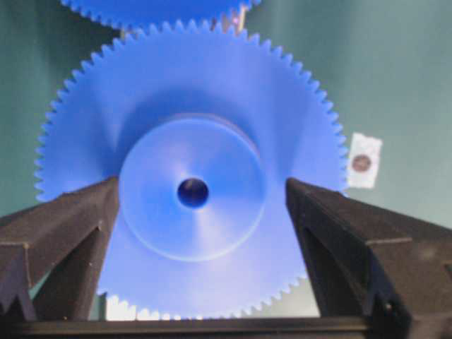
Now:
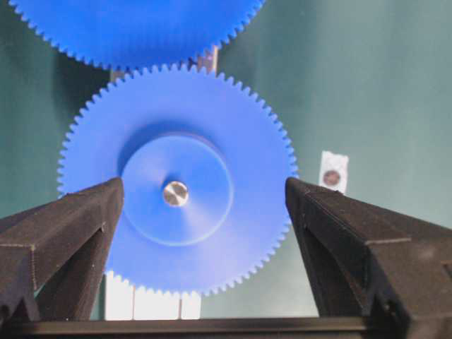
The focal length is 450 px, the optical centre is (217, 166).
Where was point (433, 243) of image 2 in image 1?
on the gripper
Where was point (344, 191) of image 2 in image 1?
[372, 179]
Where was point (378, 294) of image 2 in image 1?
on the gripper
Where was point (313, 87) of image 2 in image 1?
[349, 56]
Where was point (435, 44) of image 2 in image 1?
out of view
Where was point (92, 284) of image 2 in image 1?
on the gripper
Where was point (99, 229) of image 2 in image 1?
on the gripper
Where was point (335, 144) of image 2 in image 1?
[368, 125]
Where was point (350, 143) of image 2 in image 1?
[386, 124]
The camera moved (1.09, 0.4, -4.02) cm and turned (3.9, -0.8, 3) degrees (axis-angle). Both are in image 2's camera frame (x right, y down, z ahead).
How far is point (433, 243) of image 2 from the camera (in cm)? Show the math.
In image 1: it moves with the camera, so can't triangulate
Depth by eye ≈ 9.7 cm
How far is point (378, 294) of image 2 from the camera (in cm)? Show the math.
In image 1: it moves with the camera, so can't triangulate
Depth by eye ≈ 9.8 cm
